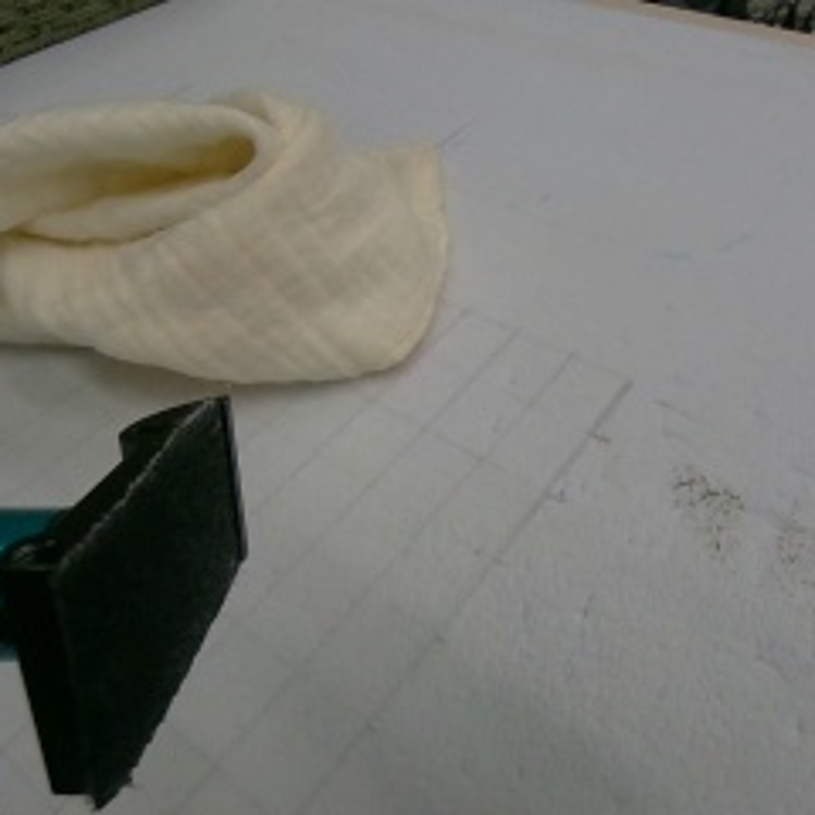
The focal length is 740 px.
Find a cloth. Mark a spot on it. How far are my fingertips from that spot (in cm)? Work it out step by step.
Where the fingertips would meet: pixel (519, 449), depth ≈ 11.2 cm
Cloth: pixel (185, 239), depth ≈ 19.8 cm
Forward = object depth − fingertip depth = 19.8 − 11.2 = 8.6 cm
Right of the fingertips ≈ -8.3 cm
Down from the fingertips ≈ -5.1 cm
Straight-line distance = √(forward² + right² + down²) = √(8.6² + (-8.3)² + (-5.1)²) = 13.0 cm
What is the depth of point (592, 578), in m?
0.17
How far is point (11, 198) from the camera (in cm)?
21.2
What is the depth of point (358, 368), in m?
0.22
